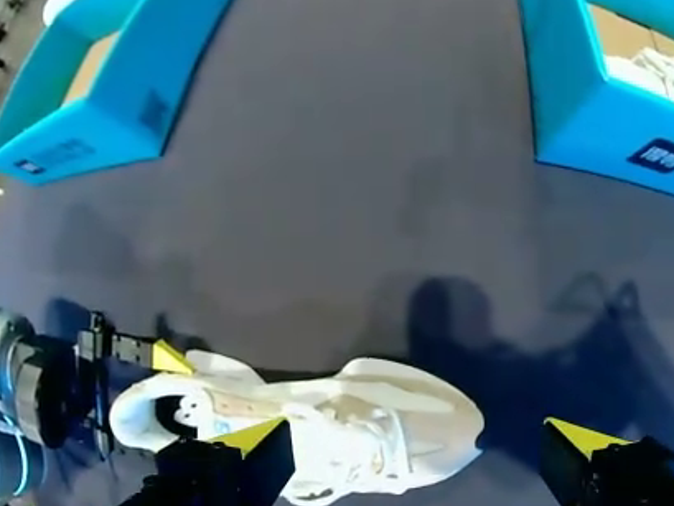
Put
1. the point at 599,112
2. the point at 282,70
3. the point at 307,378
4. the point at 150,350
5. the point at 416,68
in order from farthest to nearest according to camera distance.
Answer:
the point at 282,70, the point at 416,68, the point at 307,378, the point at 150,350, the point at 599,112

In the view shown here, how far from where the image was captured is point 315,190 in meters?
0.321

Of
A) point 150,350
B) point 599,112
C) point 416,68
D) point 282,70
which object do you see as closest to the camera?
point 599,112

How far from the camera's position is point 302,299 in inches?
12.04

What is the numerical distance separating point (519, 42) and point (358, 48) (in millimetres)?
186

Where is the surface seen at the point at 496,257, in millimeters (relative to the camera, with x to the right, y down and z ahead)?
(137, 2, 278)

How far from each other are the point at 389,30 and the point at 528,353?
1.233 ft

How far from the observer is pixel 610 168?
0.251 meters

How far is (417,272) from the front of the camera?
0.950ft

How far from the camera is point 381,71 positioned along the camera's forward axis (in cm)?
33.2

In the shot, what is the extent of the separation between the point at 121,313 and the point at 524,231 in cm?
43.8

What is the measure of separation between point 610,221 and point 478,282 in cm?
15.5

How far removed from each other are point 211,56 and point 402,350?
0.425 m

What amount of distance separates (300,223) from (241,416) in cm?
17.6

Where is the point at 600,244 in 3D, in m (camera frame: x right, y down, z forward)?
(0.244, -0.015, 0.259)

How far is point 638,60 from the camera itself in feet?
0.686

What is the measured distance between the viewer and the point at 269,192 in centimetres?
33.0

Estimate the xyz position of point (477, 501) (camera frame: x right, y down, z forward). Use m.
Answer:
(0.119, 0.231, 0.242)

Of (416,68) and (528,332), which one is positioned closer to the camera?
(528,332)

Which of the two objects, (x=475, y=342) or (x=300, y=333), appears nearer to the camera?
(x=475, y=342)

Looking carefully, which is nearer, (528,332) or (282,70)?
(528,332)

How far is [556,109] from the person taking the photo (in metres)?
0.235

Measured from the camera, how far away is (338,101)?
1.096 ft
